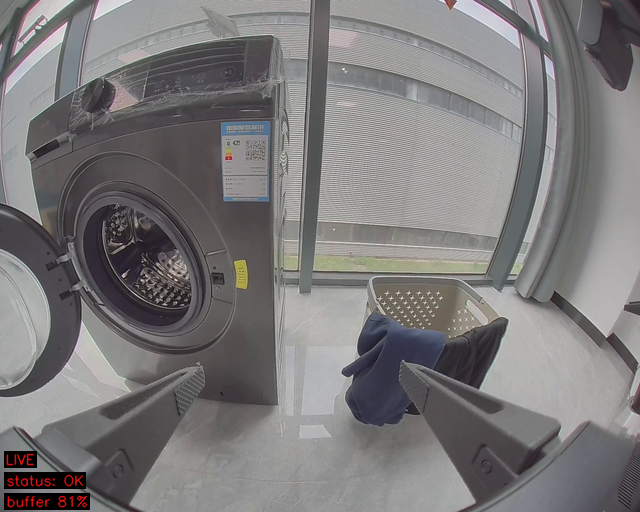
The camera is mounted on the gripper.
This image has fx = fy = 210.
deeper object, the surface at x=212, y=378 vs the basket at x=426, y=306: The basket at x=426, y=306
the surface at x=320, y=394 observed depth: 60.3 cm
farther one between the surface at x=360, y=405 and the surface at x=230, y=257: The surface at x=360, y=405
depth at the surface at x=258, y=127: 24.0 cm
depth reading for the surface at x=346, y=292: 117.0 cm
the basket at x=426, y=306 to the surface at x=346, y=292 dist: 52.9 cm
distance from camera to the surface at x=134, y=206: 25.9 cm
